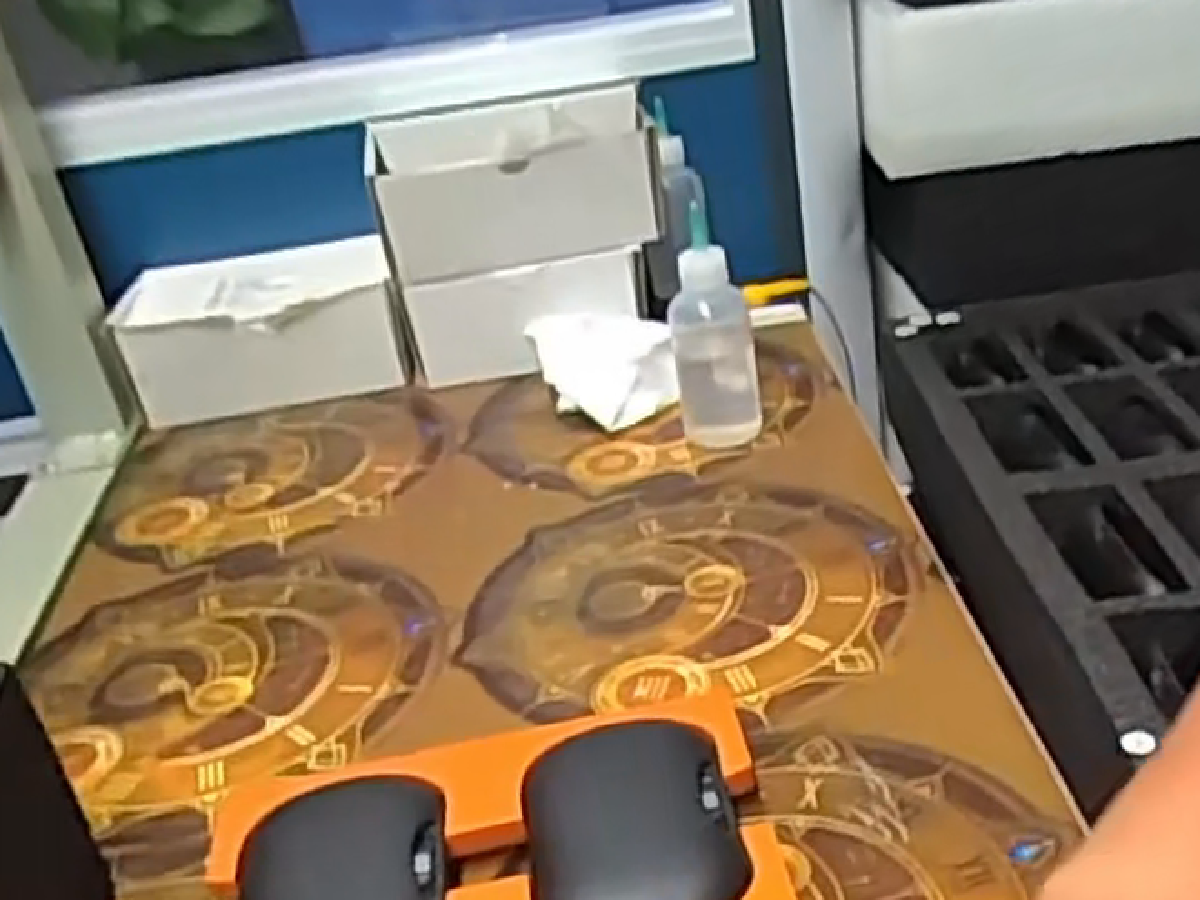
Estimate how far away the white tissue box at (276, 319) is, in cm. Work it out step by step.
Opposite edges: (116, 349), (394, 300)
True span ≈ 14.6 cm
Span in pixels = √((394 − 116)² + (349 − 300)²) = 282 px
Focal length ≈ 1360 px
Depth = focal length × true span ÷ span in pixels = 1360 × 14.6 ÷ 282 = 70.4 cm
